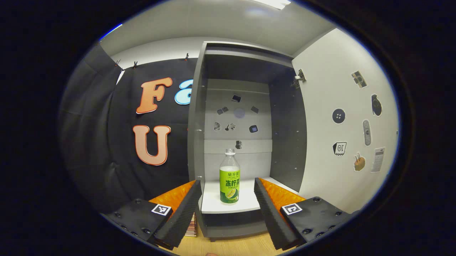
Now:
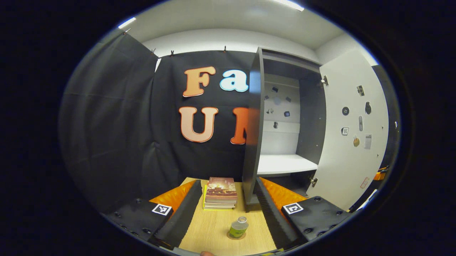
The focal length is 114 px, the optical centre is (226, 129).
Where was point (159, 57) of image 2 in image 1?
[122, 69]
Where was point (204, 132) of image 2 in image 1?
[158, 154]
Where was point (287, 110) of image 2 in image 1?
[253, 124]
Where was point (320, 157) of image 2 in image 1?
[300, 185]
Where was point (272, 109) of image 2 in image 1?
[233, 124]
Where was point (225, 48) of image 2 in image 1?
[187, 56]
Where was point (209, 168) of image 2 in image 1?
hidden
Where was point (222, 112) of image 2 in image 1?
[175, 131]
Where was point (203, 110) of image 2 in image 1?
[155, 129]
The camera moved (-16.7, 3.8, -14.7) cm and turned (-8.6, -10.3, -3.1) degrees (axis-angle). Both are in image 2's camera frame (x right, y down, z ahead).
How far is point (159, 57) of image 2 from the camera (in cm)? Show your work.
Same point in image 1: (122, 69)
Lens distortion: too large to triangulate
Depth ≈ 83.1 cm
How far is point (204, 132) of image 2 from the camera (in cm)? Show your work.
Same point in image 1: (158, 154)
Lens distortion: too large to triangulate
Depth ≈ 89.3 cm
